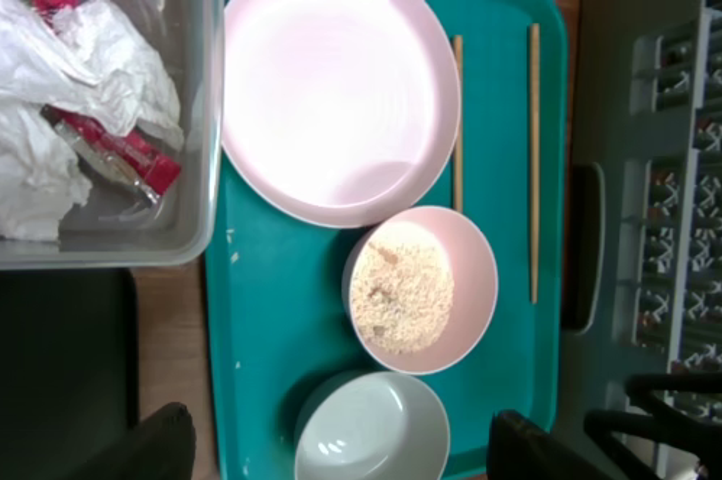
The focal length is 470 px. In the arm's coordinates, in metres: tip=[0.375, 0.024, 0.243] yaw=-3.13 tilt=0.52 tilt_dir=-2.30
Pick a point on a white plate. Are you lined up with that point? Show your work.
White plate: at (343, 109)
Going straight down, the gripper lands at: (212, 285)
Gap right in the picture ≈ 0.094 m
Gap up in the picture ≈ 0.125 m
Picture right, in the arm's axes = (cos(yaw), sin(yaw)) = (cos(-3.13), sin(-3.13)) = (-1.000, -0.012)
Picture up, in the arm's axes = (-sin(yaw), cos(yaw)) = (0.012, -1.000)
Move = gap right × picture right + gap up × picture up = 0.094 × (-1.000, -0.012) + 0.125 × (0.012, -1.000) = (-0.092, -0.126) m
New position = tip + move = (0.375, 0.024) + (-0.092, -0.126) = (0.283, -0.102) m
Distance to move = √((-0.092)² + (-0.126)²) = 0.156 m
Lined up (within 0.02 m)? 0.156 ≥ 0.02, so no
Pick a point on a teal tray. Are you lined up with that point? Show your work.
Teal tray: at (281, 334)
Going straight down, the gripper lands at: (212, 285)
Gap right in the picture ≈ 0.050 m
Gap up in the picture ≈ -0.041 m
Picture right, in the arm's axes = (cos(yaw), sin(yaw)) = (cos(-3.13), sin(-3.13)) = (-1.000, -0.012)
Picture up, in the arm's axes = (-sin(yaw), cos(yaw)) = (0.012, -1.000)
Move = gap right × picture right + gap up × picture up = 0.050 × (-1.000, -0.012) + (-0.041) × (0.012, -1.000) = (-0.050, 0.040) m
New position = tip + move = (0.375, 0.024) + (-0.050, 0.040) = (0.325, 0.064) m
Distance to move = √((-0.050)² + 0.040²) = 0.064 m
Lined up (within 0.02 m)? 0.064 ≥ 0.02, so no
